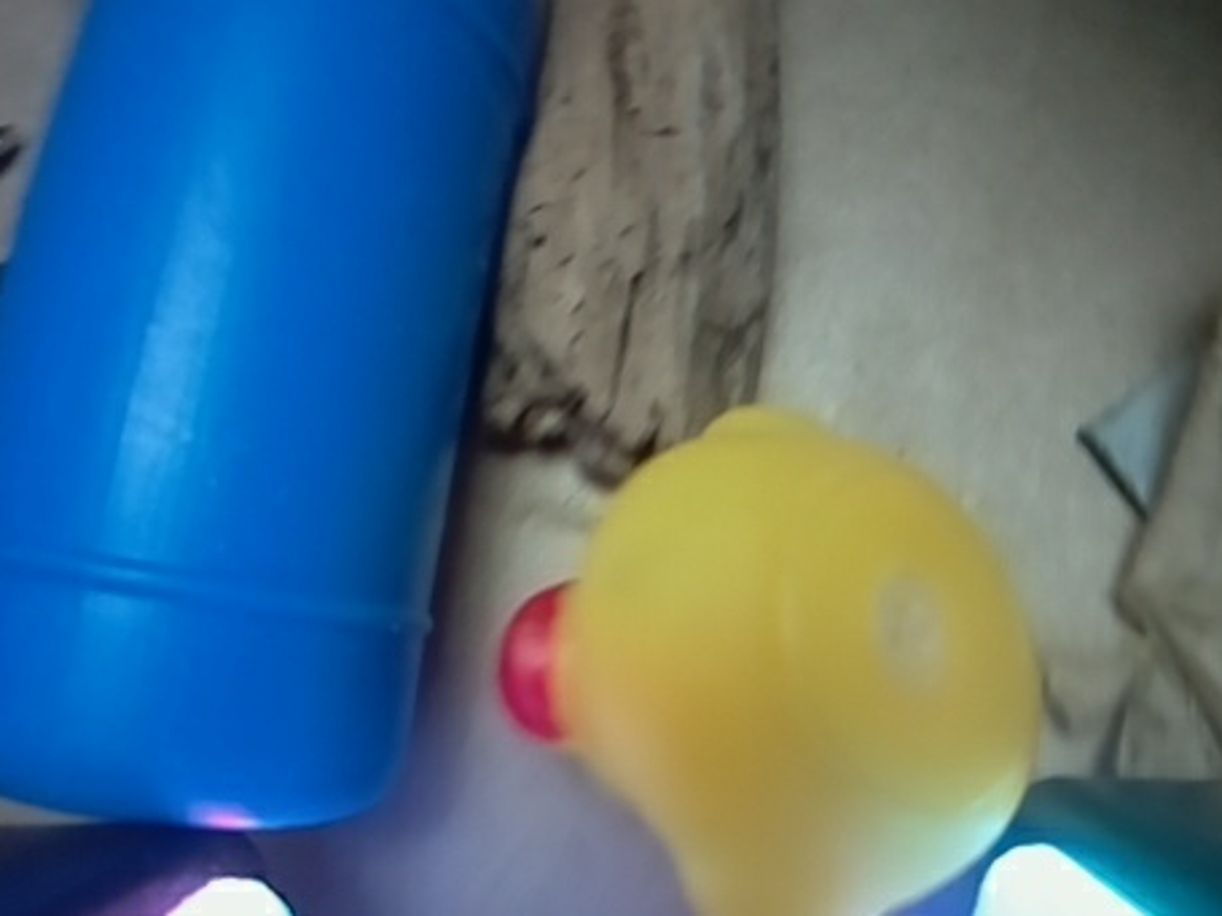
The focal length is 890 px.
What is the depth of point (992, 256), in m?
0.073
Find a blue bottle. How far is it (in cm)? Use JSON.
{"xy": [167, 627], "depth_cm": 5.2}
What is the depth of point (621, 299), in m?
0.066
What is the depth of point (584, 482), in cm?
7.5
